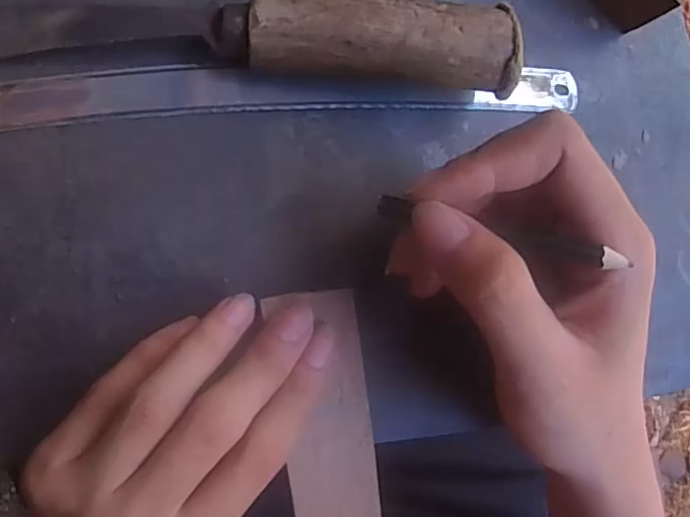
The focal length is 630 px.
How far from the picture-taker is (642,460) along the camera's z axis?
21.4cm

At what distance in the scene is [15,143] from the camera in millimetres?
212

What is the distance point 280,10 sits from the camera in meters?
0.208

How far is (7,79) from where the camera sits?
21.1 cm

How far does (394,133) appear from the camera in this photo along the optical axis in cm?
24.8

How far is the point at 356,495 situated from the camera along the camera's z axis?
22.9 cm

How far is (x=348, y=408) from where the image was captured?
0.231 m

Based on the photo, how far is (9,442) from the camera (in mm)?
210

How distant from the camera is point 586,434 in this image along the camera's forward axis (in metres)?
0.195
